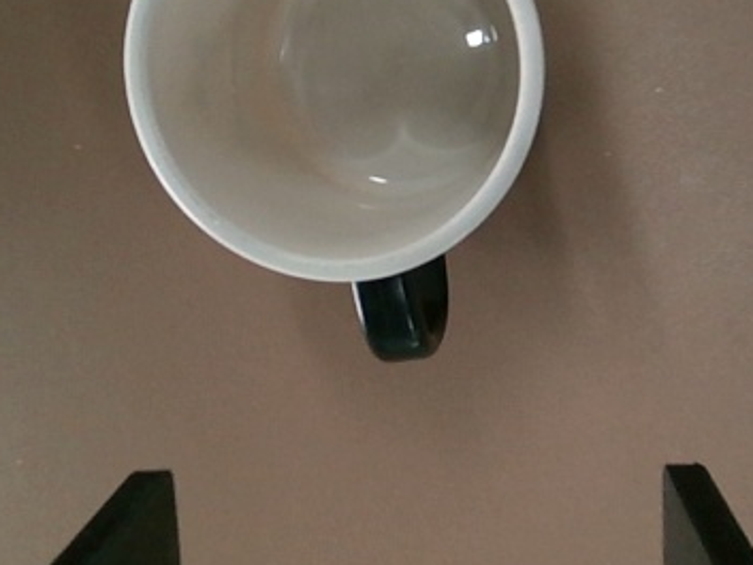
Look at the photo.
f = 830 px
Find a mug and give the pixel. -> (333, 67)
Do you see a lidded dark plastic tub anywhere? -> No
